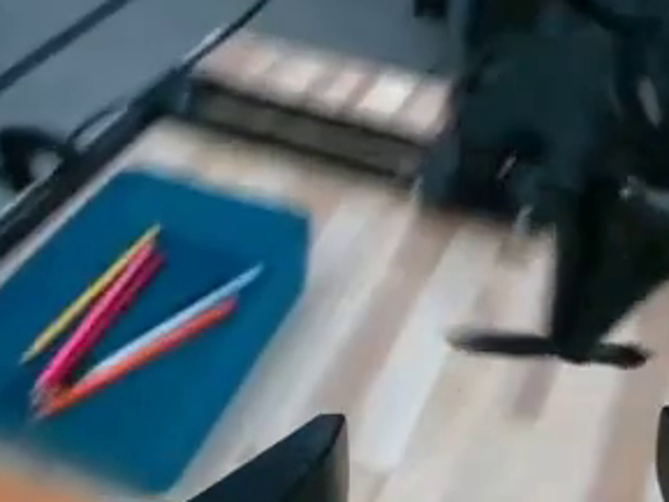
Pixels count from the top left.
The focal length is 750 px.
Relative to the camera, point (528, 392) sits at a depth of 577 millimetres.
Point (116, 343) lies at a distance from point (563, 327) of about 414 millimetres.
The camera sees point (656, 218) at a depth of 278 millimetres.
When point (353, 359) and point (563, 327) are compared by camera distance, the farther is point (353, 359).
The photo places point (116, 343) at a depth of 630 millimetres.
Point (179, 38) lies at roughly 2643 millimetres from the camera.
The straight-line distance between point (353, 359) and point (656, 218) is 364 millimetres.
